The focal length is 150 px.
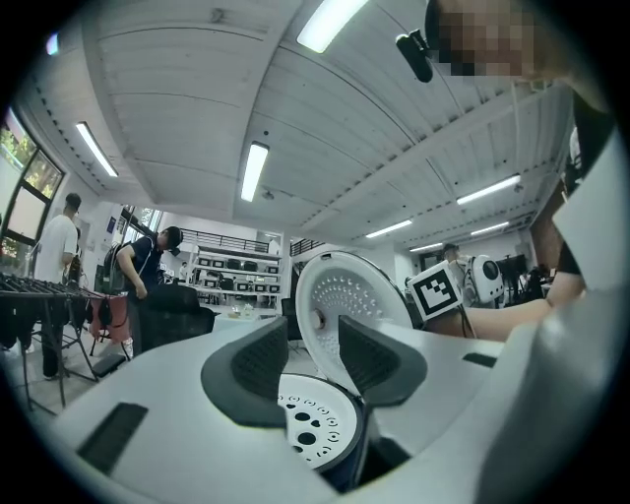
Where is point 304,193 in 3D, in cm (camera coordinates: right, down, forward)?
(-15.8, -98.8, 266.2)

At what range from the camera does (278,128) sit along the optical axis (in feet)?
4.646

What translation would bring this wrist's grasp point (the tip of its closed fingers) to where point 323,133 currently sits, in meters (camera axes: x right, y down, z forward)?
(0.112, -1.382, 1.380)

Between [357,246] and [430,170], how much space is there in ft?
11.068

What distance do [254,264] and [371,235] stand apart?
276.5 cm

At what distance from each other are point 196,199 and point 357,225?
3.917 meters

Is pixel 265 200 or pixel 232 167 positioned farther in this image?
pixel 265 200

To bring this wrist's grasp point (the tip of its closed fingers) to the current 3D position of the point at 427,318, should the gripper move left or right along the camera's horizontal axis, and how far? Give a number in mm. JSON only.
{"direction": "right", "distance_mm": 155}

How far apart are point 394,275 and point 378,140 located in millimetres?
3793

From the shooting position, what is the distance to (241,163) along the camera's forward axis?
1806 mm

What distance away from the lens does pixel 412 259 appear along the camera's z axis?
15.327 ft

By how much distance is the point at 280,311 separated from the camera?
10.403ft

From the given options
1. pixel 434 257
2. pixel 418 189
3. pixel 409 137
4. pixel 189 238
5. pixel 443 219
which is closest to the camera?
pixel 409 137

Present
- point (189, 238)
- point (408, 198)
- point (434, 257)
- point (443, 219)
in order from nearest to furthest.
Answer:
point (408, 198) < point (443, 219) < point (434, 257) < point (189, 238)

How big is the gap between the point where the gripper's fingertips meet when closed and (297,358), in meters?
2.608

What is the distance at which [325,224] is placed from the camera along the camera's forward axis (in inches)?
153.69

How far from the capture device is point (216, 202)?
273.3 centimetres

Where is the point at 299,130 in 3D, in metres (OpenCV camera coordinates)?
(-0.155, -1.343, 1.453)

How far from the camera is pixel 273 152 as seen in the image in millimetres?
1752

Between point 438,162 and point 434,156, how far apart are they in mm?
188

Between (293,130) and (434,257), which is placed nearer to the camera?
(293,130)

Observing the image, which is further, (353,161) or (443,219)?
(443,219)

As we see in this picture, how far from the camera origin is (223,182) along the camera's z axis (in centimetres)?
220.2

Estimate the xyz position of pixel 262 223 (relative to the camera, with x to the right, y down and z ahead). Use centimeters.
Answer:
(-129.1, -57.3, 363.3)

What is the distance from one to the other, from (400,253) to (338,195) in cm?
311.8

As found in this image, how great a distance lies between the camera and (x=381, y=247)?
461.8cm

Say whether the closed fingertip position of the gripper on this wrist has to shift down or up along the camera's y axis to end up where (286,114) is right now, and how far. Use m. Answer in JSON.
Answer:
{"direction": "up", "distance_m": 1.460}
